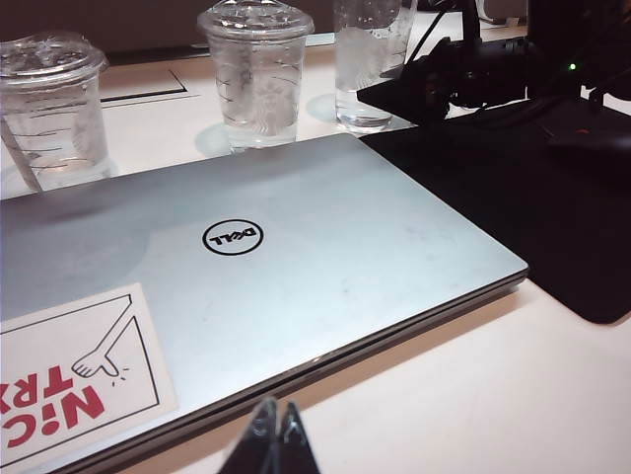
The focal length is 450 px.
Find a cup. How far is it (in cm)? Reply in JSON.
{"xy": [254, 37], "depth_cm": 34.9}
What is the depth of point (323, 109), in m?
0.55
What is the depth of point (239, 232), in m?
0.31
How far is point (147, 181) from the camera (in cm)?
36.2
